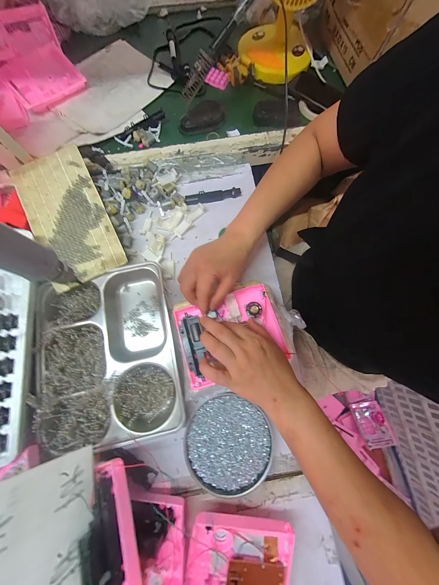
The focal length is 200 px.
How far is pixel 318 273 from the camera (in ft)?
1.413

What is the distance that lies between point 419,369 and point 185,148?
0.588 meters

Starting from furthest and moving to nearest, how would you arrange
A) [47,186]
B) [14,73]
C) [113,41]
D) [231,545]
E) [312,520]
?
[113,41]
[14,73]
[47,186]
[312,520]
[231,545]

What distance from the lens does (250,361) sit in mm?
254

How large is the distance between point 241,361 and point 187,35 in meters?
0.872

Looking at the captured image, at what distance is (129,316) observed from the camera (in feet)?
1.244

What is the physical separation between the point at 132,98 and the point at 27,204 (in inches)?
14.48

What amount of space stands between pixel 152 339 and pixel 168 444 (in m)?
0.173

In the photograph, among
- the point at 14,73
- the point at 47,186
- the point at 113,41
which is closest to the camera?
the point at 47,186

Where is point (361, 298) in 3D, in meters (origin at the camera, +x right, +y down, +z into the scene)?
(0.272, 0.012, 0.382)

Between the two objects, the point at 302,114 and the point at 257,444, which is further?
the point at 302,114

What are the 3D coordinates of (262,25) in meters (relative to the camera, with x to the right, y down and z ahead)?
(0.117, -0.728, 0.546)

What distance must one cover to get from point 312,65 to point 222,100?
0.255m

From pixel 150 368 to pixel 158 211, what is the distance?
0.320 m

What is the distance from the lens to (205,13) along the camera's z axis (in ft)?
1.922

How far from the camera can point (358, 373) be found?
15.94 inches

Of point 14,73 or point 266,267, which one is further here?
point 14,73

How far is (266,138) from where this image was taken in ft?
1.515

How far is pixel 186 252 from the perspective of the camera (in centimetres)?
41.0

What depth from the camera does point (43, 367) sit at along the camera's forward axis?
32.2 centimetres

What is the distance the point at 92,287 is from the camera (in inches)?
14.45

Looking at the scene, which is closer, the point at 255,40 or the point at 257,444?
the point at 257,444

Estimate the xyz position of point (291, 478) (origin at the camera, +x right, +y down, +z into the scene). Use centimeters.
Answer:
(11.1, 29.0, 31.2)
